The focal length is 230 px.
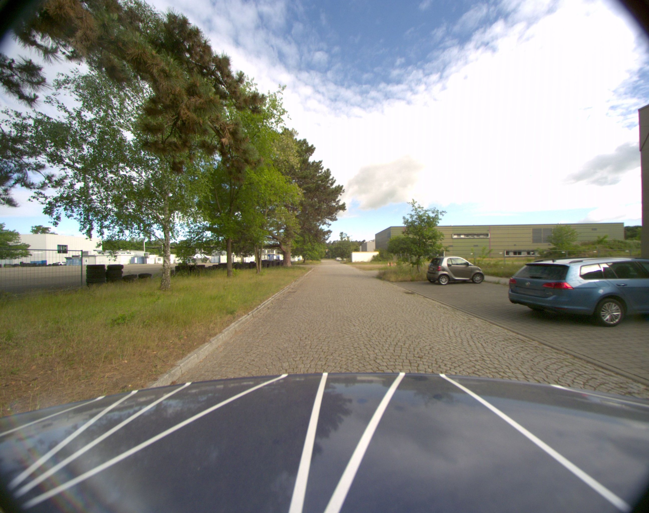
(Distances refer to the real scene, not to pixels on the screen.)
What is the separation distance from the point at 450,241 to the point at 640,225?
5632 centimetres

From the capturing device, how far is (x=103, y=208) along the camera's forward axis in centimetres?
804

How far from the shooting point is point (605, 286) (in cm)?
499

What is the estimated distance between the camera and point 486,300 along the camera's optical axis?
880 cm

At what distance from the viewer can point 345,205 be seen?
29.3 m

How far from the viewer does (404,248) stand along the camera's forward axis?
1582 cm

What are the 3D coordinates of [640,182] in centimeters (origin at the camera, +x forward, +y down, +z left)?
(1363, -456, -1884)

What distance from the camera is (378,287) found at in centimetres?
1322

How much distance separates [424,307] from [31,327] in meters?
9.81

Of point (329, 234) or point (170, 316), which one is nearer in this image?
point (170, 316)

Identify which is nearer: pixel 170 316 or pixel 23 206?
pixel 170 316

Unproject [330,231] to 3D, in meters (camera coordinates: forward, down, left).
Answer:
(33.93, -4.17, -0.71)

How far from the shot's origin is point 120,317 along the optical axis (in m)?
4.98

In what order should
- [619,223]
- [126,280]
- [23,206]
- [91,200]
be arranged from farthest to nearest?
[619,223], [126,280], [91,200], [23,206]

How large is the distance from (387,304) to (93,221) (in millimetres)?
10777

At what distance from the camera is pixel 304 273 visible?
22.3m

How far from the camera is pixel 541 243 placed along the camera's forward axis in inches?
2630

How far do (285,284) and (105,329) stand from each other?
29.1ft

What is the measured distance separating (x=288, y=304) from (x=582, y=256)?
2681 inches

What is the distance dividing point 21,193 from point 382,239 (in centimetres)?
7869

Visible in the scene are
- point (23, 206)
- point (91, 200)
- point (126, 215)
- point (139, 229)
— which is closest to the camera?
point (23, 206)

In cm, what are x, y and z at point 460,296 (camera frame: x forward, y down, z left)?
(975, 159, -576)

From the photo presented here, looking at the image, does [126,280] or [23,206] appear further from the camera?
[126,280]
